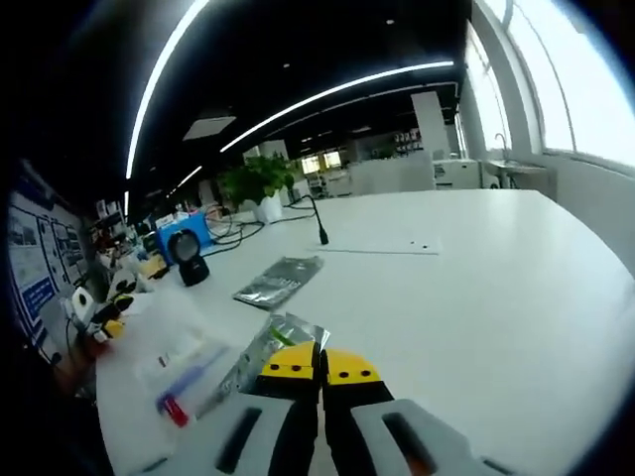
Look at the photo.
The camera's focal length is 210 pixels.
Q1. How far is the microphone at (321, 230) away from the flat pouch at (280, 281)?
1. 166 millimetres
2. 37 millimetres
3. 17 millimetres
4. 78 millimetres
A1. 1

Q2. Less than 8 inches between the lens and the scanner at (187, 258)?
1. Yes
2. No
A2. 2

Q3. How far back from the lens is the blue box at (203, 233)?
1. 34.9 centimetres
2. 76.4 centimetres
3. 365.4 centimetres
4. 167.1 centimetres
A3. 2

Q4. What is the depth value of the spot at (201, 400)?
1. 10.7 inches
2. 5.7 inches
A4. 2

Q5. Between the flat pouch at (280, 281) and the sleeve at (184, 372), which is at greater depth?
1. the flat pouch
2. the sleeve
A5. 1

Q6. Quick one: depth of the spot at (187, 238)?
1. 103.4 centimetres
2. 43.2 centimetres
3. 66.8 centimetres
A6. 2

